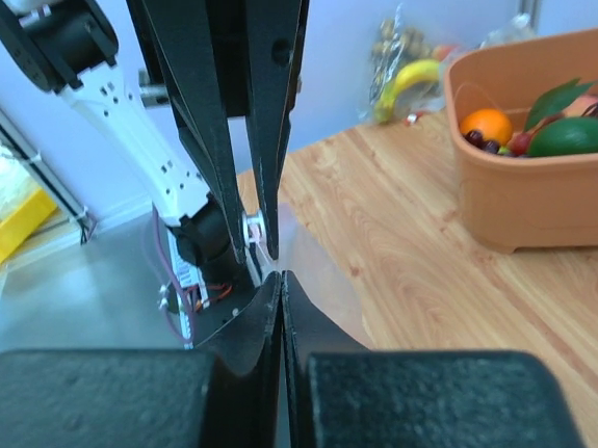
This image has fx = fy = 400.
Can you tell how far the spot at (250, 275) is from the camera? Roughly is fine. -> 60 centimetres
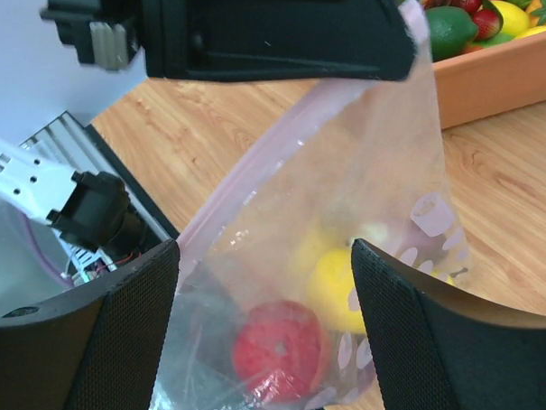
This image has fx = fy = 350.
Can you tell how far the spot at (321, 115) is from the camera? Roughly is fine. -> 13 centimetres
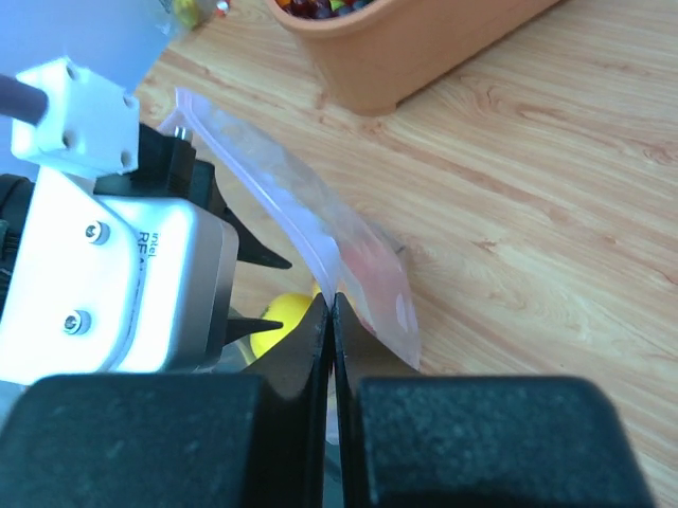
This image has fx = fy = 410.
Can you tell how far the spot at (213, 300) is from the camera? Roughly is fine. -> 10 centimetres
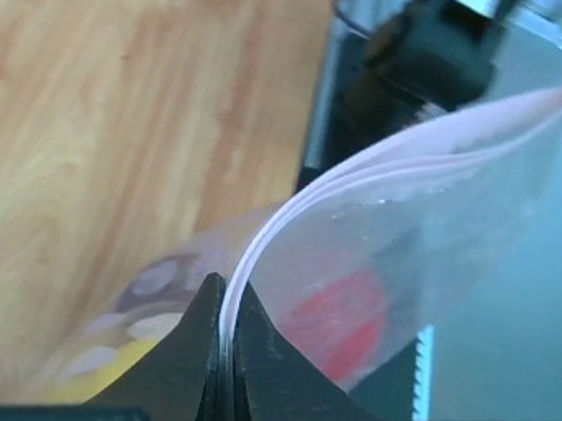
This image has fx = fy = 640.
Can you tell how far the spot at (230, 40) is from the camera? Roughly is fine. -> 58 centimetres
